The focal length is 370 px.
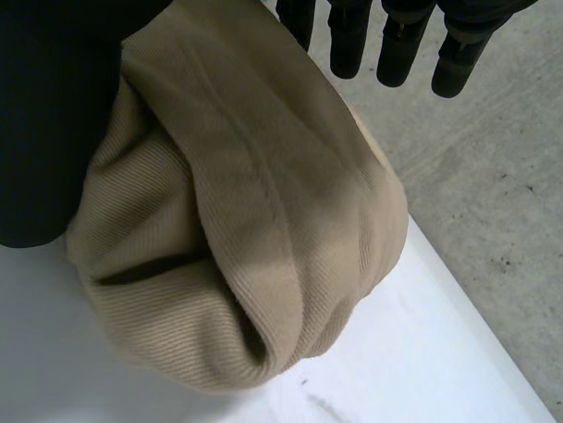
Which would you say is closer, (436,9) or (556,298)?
(556,298)

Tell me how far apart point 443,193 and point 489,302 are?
18.4 centimetres

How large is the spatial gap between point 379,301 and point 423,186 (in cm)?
43.1

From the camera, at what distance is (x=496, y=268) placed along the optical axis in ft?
1.836

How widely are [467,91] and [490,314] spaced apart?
36.3cm

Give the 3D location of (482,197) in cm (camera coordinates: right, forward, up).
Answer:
(32.1, 58.1, 2.2)

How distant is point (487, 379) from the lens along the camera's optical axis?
0.349 meters

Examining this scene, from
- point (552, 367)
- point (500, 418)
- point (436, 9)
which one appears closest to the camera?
point (500, 418)

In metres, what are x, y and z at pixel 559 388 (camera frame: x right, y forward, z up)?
(0.386, 0.506, -0.245)

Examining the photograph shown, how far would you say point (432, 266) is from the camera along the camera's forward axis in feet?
1.604

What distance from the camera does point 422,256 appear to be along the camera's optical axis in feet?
1.586

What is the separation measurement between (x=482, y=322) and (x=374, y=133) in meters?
0.366

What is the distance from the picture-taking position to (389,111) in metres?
0.677

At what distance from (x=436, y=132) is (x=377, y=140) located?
105 mm

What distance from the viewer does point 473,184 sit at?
58.9 centimetres

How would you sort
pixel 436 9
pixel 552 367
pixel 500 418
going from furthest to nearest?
pixel 436 9 → pixel 552 367 → pixel 500 418

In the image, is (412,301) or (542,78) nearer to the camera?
(412,301)

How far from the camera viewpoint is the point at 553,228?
1.727 feet

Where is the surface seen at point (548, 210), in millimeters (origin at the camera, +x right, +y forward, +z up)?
(391, 531, 1)

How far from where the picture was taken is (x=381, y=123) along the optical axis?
0.684 m

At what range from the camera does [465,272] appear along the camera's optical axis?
583mm

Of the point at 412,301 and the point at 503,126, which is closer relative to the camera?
the point at 412,301

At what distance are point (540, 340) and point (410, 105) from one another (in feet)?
1.389
